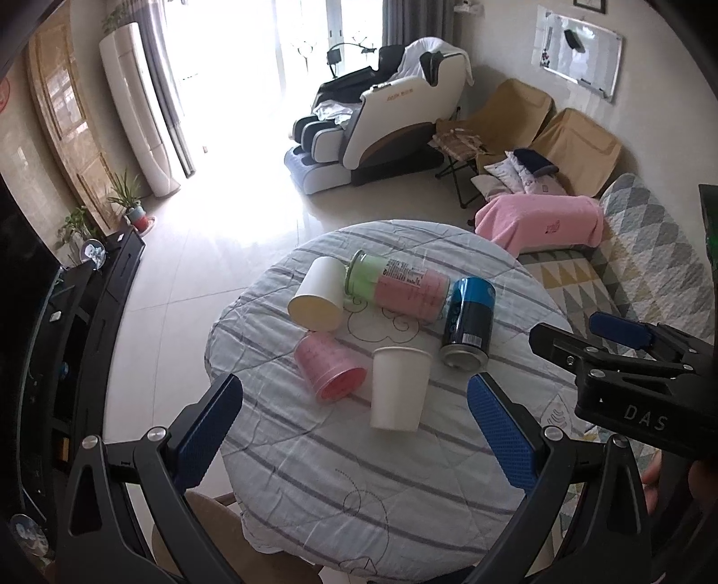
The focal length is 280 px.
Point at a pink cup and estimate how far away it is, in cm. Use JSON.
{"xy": [329, 368], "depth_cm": 28.1}
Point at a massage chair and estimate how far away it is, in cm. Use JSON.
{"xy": [386, 121], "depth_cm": 140.8}
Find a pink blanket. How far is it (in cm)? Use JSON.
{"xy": [543, 225], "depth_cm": 78.2}
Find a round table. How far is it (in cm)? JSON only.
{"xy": [404, 495], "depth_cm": 24.5}
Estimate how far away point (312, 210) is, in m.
1.66
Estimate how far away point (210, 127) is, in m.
2.19
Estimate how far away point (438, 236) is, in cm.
47.0
